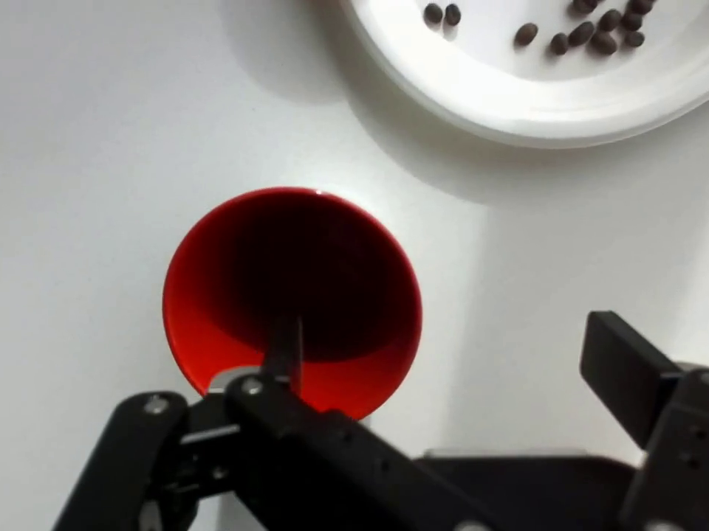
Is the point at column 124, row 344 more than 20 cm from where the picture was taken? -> yes
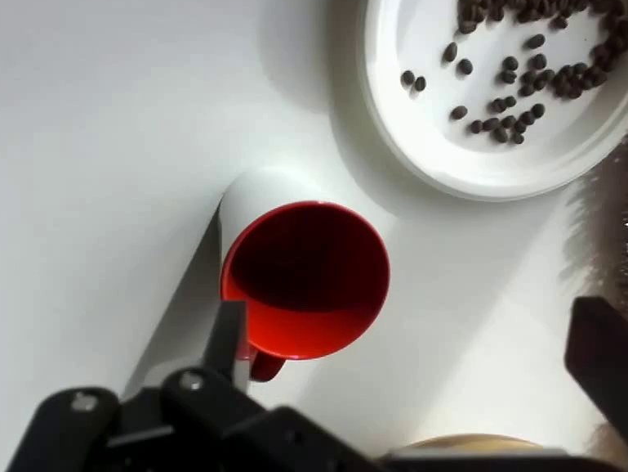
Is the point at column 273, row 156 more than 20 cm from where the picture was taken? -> yes
